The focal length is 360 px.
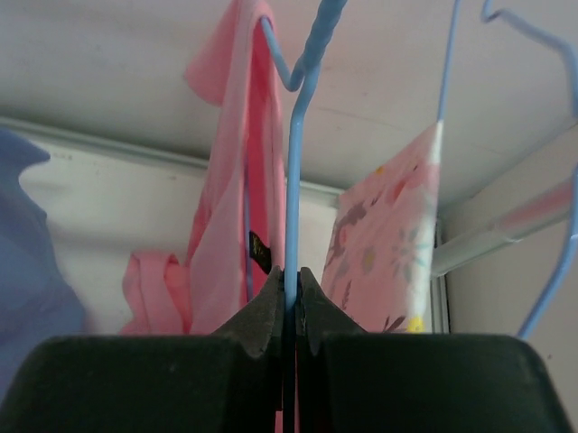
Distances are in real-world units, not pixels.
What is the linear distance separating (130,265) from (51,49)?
286mm

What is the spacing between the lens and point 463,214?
25.80 inches

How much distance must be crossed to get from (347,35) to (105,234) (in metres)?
0.403

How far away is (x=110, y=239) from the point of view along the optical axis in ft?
1.607

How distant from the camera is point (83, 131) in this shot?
56.1cm

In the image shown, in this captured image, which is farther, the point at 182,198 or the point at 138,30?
the point at 182,198

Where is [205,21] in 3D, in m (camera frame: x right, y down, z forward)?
(-0.095, -0.214, 0.381)

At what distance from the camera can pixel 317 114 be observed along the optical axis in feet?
1.617

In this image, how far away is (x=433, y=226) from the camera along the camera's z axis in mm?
269

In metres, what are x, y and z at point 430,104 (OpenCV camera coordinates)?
(0.178, -0.150, 0.460)

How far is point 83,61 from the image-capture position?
0.442 m

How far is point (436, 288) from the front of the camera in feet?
2.082

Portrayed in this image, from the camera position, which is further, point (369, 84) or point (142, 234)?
point (142, 234)

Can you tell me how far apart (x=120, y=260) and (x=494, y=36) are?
526 mm

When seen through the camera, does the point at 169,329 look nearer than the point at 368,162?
Yes

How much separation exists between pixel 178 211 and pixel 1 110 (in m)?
0.310

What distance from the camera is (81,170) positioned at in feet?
1.687

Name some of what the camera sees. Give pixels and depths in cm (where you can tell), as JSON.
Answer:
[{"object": "light-blue wire hanger", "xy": [291, 180]}, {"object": "patterned garment", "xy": [388, 234], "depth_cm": 31.0}, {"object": "t-shirt", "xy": [227, 199]}]
